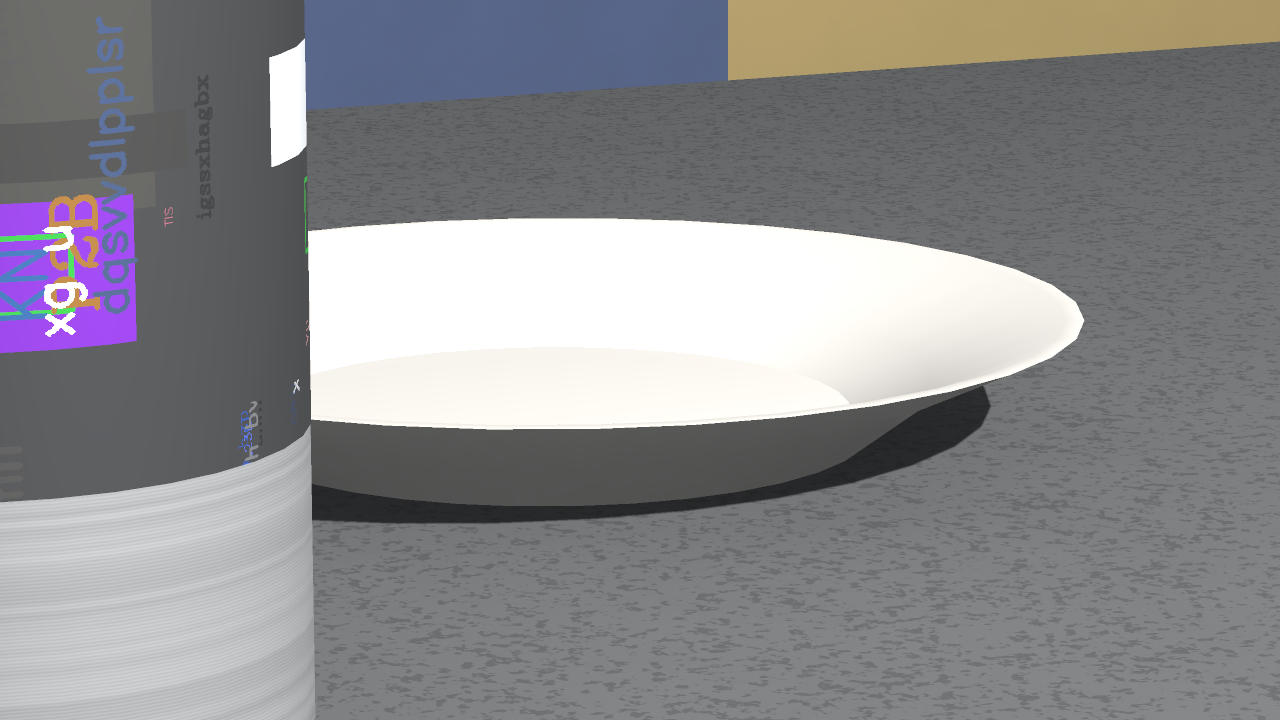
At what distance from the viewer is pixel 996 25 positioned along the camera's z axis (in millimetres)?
3948

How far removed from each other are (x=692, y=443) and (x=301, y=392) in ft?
0.401

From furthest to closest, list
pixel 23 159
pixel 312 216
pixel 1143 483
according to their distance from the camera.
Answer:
pixel 312 216 > pixel 1143 483 > pixel 23 159

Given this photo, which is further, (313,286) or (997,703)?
(313,286)

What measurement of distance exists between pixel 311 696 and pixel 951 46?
3.354m

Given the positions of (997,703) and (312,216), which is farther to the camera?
(312,216)

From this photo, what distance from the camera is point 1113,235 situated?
97.0 centimetres

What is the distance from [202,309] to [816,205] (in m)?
0.433

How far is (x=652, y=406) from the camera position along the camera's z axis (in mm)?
793

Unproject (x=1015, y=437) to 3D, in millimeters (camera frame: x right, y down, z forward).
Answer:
(63, 13, 788)

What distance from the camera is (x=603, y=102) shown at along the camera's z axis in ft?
3.762

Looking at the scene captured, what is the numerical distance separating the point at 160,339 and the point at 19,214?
0.025 meters

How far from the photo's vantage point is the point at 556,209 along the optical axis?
1001 millimetres

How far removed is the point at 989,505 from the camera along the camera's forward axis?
2.430 feet

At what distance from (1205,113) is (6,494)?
1.961 feet

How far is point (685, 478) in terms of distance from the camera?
73.7 centimetres

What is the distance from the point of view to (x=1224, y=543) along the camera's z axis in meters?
0.717

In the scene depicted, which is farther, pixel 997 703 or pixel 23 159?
pixel 997 703

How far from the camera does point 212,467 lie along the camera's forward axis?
58.9 cm

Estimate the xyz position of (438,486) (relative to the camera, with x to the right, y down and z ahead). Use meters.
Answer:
(-0.032, 0.020, 0.737)

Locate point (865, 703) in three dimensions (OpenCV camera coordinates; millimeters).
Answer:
(30, 46, 631)

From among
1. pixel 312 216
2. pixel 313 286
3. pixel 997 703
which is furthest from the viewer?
pixel 312 216

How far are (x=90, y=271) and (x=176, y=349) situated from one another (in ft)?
0.053
